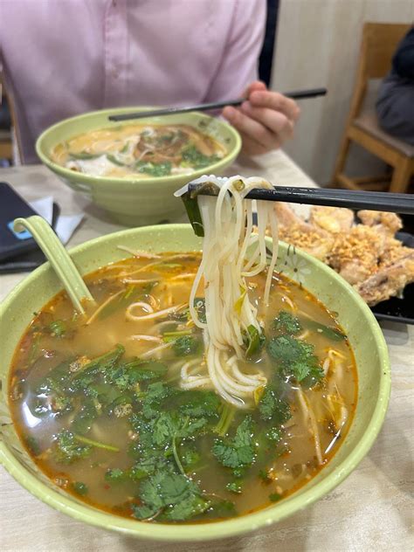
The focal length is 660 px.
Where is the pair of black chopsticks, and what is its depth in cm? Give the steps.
Position in the image: (213, 106)
Endpoints: (108, 118), (325, 90)
Span in pixels = √((325 − 108)² + (118 − 90)²) = 219 px
Real span ≈ 22.3 cm
Depth = focal length × real span / span in pixels = 660 × 22.3 / 219 = 67.2 cm
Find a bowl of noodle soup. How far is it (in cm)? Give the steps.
Position in the image: (137, 160)
Endpoints: (43, 162), (237, 155)
Span in pixels = √((237 − 43)² + (162 − 155)²) = 194 px
Real span ≈ 18.3 cm
Depth = focal length × real span / span in pixels = 660 × 18.3 / 194 = 62.3 cm
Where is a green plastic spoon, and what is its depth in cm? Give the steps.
Position in the image: (57, 258)
Endpoints: (29, 217), (84, 313)
Span in pixels = √((84 − 29)² + (313 − 217)²) = 111 px
Real span ≈ 7.5 cm
Depth = focal length × real span / span in pixels = 660 × 7.5 / 111 = 44.6 cm
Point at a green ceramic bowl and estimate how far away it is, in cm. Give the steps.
Position in the image: (132, 189)
Endpoints: (46, 165), (233, 160)
Span in pixels = √((233 − 46)² + (165 − 160)²) = 187 px
Real span ≈ 15.6 cm
Depth = focal length × real span / span in pixels = 660 × 15.6 / 187 = 55.1 cm
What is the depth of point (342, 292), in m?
0.430
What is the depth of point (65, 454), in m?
0.371
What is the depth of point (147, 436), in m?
0.380
